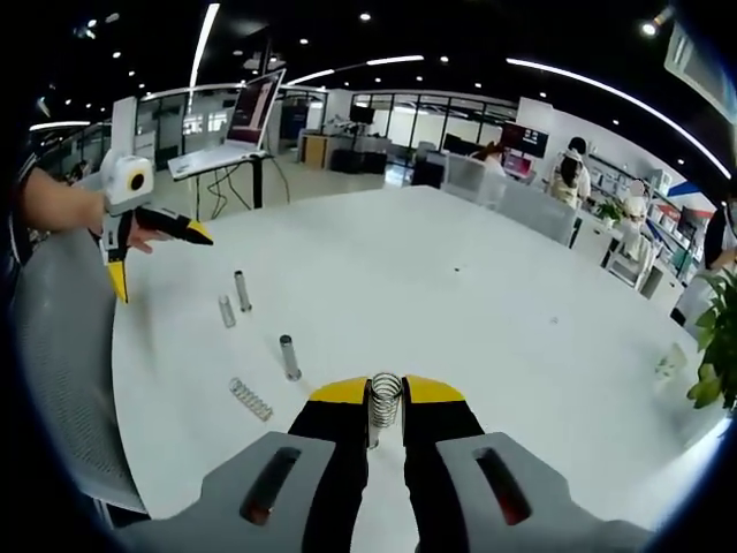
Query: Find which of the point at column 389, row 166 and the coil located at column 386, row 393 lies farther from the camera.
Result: It would be the point at column 389, row 166.
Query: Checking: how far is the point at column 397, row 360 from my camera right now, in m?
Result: Roughly 0.266 m.
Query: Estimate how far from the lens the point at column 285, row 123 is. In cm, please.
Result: Maybe 456.8 cm.
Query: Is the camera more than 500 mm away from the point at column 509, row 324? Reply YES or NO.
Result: NO
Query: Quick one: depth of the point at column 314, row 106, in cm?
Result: The camera is 472.3 cm from the point at column 314, row 106.
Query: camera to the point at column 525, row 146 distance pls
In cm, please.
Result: Maybe 258.0 cm.
